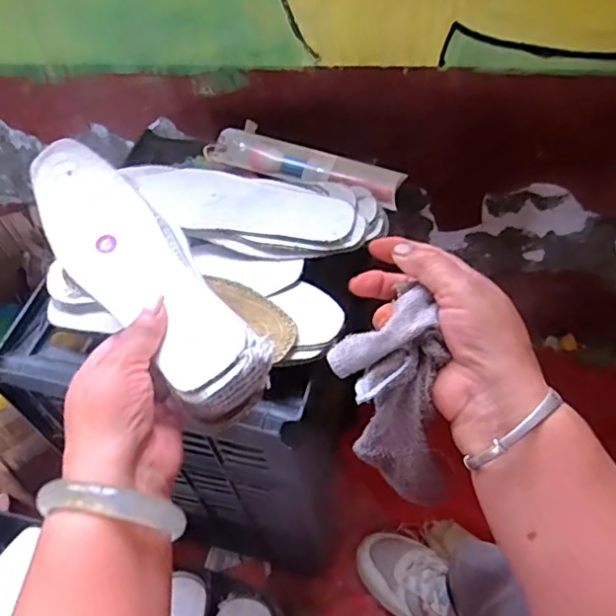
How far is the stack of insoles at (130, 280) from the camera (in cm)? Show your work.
Edges: (41, 152), (255, 403)
Actual size ≈ 22.2 cm
Apparent size = √((255 − 41)² + (403 − 152)²) = 330 px
Focal length ≈ 570 px
Depth = focal length × actual size / apparent size = 570 × 22.2 / 330 = 38.3 cm
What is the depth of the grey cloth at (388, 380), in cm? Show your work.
Edges: (381, 327), (431, 503)
Actual size ≈ 11.4 cm
Apparent size = √((431 − 381)² + (503 − 327)²) = 183 px
Depth = focal length × actual size / apparent size = 570 × 11.4 / 183 = 35.5 cm
